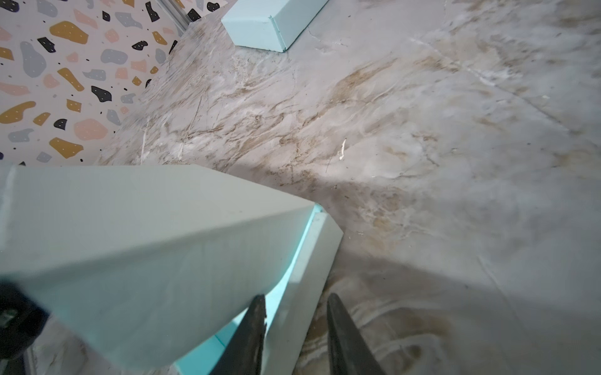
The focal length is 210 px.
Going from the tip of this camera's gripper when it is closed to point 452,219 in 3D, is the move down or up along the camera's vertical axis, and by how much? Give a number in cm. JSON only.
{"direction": "up", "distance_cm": 3.2}

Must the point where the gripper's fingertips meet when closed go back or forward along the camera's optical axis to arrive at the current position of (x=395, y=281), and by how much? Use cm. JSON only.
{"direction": "forward", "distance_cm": 2.3}

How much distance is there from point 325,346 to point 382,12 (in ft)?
0.954

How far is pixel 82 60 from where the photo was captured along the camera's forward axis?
1.703 ft

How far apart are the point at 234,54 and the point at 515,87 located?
0.377 m

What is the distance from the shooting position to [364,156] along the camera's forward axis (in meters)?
0.161

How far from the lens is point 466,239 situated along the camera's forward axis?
0.111 meters

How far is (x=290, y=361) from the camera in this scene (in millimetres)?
114

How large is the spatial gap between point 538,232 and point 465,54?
0.418 ft

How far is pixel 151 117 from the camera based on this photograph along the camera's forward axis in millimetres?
442

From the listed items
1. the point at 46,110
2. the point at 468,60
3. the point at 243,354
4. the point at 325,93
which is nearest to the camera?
the point at 243,354

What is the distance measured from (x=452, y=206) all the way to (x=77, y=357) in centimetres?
37.1

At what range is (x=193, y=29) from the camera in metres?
0.592

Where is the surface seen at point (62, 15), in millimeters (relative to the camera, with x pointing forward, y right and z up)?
(485, -535, 366)

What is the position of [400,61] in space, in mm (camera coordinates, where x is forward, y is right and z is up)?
(184, 92, 101)

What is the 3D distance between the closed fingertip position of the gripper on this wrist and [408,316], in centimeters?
6.2

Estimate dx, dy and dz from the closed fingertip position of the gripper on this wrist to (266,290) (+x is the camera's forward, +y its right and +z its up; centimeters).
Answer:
(0.4, -1.2, 0.5)

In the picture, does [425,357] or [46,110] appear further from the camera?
[46,110]

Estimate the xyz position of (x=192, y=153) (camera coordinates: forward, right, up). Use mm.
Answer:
(292, -142, 41)

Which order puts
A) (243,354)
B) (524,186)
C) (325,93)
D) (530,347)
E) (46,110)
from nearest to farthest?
(243,354) → (530,347) → (524,186) → (325,93) → (46,110)

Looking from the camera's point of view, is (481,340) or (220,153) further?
(220,153)

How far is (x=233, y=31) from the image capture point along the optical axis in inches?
13.57

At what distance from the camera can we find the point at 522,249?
9.9cm

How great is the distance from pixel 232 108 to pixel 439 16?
0.244m

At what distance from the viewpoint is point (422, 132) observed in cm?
14.7

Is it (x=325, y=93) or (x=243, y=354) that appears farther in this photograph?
(x=325, y=93)

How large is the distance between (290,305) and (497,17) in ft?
0.779
